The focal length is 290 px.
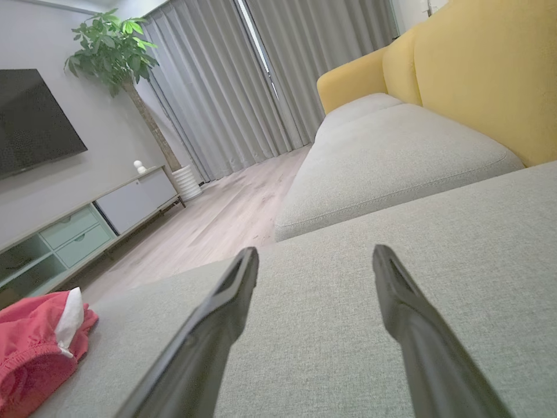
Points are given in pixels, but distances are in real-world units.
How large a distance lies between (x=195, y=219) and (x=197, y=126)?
1.85 m

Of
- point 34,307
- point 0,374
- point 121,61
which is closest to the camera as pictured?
point 0,374

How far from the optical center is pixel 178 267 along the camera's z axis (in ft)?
5.49

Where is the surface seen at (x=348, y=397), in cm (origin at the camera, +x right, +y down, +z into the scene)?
(5.0, 13.8, 19.3)

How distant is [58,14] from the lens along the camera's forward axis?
2.97 metres

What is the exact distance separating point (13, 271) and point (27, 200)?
22.34 inches

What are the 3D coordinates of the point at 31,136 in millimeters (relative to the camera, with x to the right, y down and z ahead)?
(-1813, -532, 2300)

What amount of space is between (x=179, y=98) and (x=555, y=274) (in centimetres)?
419.4

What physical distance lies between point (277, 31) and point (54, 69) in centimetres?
216.1

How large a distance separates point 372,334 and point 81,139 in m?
3.21

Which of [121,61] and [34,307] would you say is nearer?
[34,307]

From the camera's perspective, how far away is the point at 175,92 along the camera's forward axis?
12.607ft

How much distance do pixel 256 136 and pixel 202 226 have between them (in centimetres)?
190.5

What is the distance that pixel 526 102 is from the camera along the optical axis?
1.634 feet

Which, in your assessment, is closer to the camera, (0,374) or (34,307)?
(0,374)

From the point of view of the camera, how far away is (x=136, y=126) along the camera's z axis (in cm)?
344.9

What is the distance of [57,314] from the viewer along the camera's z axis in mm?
409

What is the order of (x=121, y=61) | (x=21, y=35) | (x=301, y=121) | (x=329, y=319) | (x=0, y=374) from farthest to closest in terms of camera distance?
(x=301, y=121)
(x=121, y=61)
(x=21, y=35)
(x=0, y=374)
(x=329, y=319)

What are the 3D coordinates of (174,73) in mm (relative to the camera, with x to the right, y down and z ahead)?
(-1247, -1642, 3756)

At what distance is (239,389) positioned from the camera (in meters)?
0.24

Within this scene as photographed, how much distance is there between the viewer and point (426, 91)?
125.4 centimetres

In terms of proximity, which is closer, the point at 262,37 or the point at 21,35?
the point at 21,35

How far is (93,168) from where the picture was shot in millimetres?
2791
